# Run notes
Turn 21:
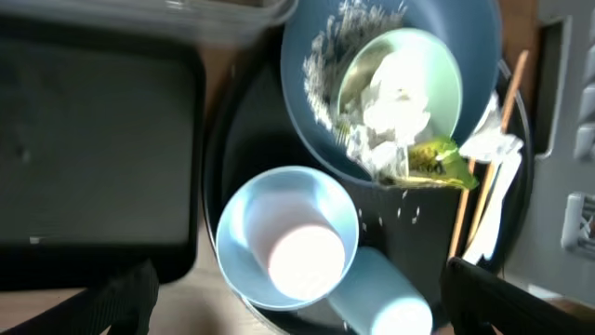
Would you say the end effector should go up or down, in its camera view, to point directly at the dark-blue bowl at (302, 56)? up
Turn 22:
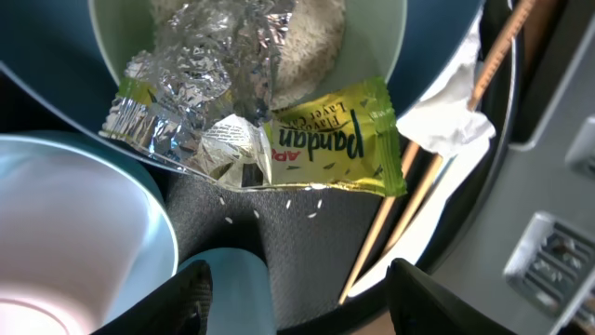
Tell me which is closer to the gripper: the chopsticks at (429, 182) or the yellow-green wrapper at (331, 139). the yellow-green wrapper
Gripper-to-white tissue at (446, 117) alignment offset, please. right by 3.5 inches; up by 0.8 inches
